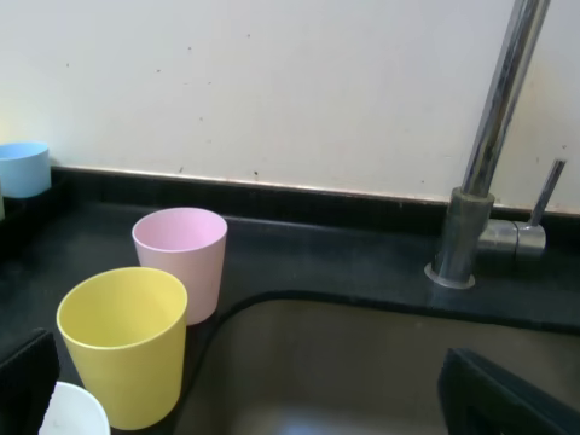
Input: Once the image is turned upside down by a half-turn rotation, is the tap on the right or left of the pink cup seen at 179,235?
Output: Left.
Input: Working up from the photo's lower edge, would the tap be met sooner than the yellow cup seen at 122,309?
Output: No.
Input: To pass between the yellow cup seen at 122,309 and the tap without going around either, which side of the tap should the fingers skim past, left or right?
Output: Left.
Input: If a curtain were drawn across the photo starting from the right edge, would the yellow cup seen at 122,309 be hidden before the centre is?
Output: No.
